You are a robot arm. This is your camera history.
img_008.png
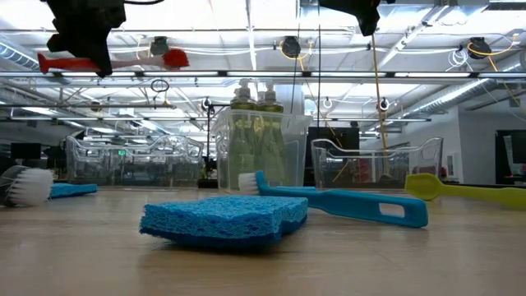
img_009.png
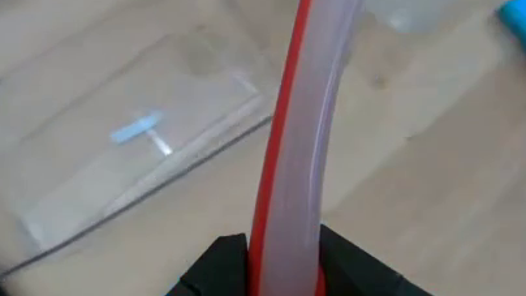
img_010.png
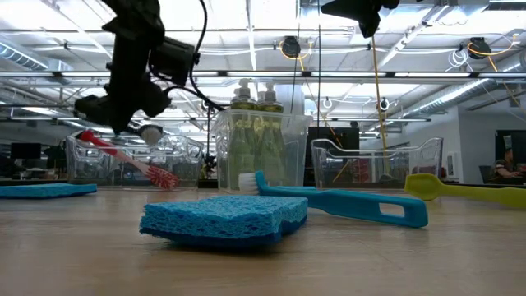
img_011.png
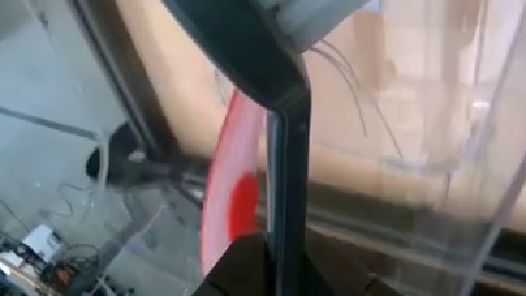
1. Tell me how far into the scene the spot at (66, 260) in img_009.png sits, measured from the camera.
11.2 inches
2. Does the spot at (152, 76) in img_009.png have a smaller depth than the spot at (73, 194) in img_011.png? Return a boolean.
True
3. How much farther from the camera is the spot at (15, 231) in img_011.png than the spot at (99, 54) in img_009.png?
155.3 inches
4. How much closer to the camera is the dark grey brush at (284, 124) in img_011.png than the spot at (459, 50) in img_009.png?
11.6 inches
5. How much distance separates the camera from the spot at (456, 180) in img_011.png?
8.8 inches
